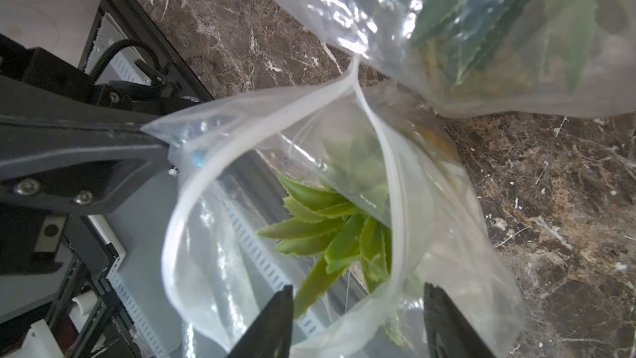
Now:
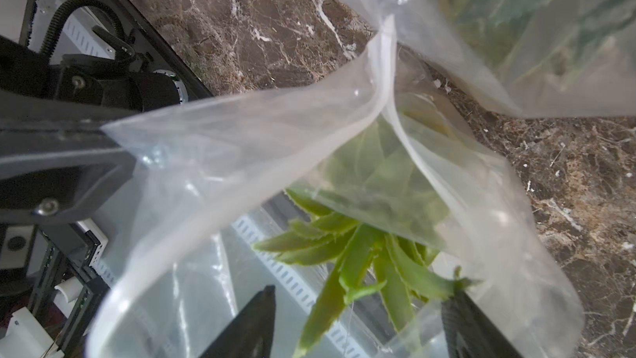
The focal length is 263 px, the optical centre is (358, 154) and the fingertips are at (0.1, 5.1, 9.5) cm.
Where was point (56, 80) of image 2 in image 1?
[98, 95]
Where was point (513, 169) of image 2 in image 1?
[500, 186]
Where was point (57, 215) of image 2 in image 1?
[90, 206]
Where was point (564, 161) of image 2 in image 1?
[548, 178]
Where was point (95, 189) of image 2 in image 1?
[125, 183]
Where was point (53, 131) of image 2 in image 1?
[105, 130]
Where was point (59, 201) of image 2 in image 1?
[93, 194]
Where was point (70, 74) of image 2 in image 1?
[108, 90]
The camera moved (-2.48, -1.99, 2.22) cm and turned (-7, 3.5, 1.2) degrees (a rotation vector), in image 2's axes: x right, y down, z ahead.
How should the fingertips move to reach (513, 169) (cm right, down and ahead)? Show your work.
Same point in image 1: (500, 186)
Lens distortion: small
With the camera's turn undone = (500, 186) rotated by (7, -3.5, -1.2) degrees = (479, 151)
Disparity in x = 479 - 513 = -34 px
Pixels from centre = 479 - 358 = 121 px
Depth = (focal length * move right - pixels from centre * move ahead) / disparity = (263 * (-2.48) - 121 * 2.22) / (-34) = (-652.24 - 268.62) / (-34) = -920.86 / (-34) = 27.1 cm
Right of the camera ≈ 15.9 cm
Down from the camera ≈ 1.4 cm
From the fingertips = (right, down, depth) - fingertips = (15.9, 1.4, 27.1) - (0.1, 5.1, 9.5) = (15.8, -3.7, 17.6) cm
Is that point where the fingertips would close? no
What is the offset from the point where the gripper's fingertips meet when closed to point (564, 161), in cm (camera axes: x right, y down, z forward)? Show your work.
Same point in image 1: (548, 178)
Lens distortion: small
With the camera's turn undone = (548, 178) rotated by (7, -3.5, -1.2) degrees = (524, 142)
Disparity in x = 524 - 564 = -40 px
Pixels from centre = 524 - 358 = 166 px
Depth = (focal length * move right - pixels from centre * move ahead) / disparity = (263 * (-2.48) - 166 * 2.22) / (-40) = (-652.24 - 368.52) / (-40) = -1020.76 / (-40) = 25.5 cm
Right of the camera = (x - centre x) * depth / focal length = (564 - 358) * 25.5 / 263 = 20.0 cm
Down from the camera = (y - centre y) * depth / focal length = (161 - 154) * 25.5 / 263 = 0.7 cm
From the fingertips = (right, down, depth) - fingertips = (20.0, 0.7, 25.5) - (0.1, 5.1, 9.5) = (19.9, -4.4, 16.0) cm
Is that point where the fingertips would close? no
